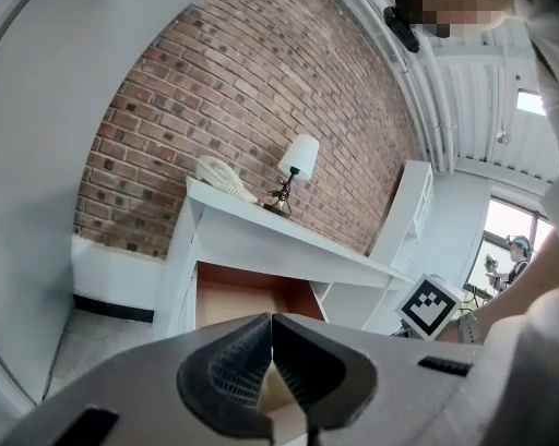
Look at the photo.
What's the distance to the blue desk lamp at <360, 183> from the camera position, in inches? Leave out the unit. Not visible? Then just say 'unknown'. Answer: unknown
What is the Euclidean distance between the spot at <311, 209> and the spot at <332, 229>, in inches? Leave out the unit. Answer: 11.4
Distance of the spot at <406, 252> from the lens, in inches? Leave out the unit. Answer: 70.5
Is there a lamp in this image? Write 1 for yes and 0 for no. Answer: 1
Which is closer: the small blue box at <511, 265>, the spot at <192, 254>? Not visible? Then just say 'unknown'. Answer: unknown
